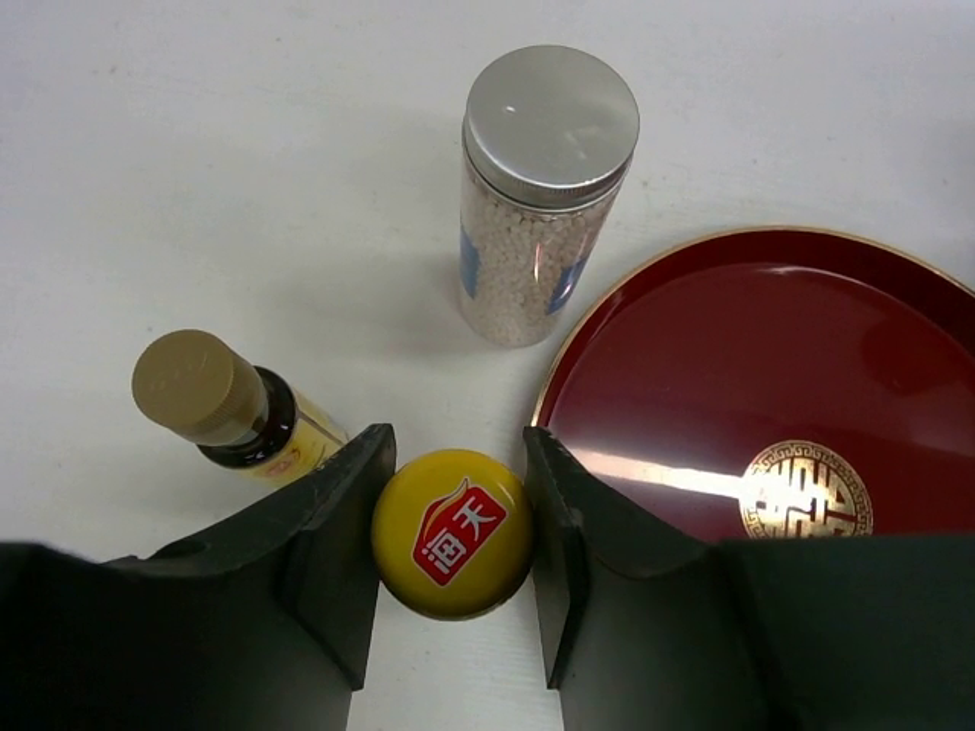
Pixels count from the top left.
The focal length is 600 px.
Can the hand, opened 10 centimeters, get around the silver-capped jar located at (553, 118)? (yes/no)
Yes
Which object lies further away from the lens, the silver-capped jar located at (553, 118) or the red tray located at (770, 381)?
red tray
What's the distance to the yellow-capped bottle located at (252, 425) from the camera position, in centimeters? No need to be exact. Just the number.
18
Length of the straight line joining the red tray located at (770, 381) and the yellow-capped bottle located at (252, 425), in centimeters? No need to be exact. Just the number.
27
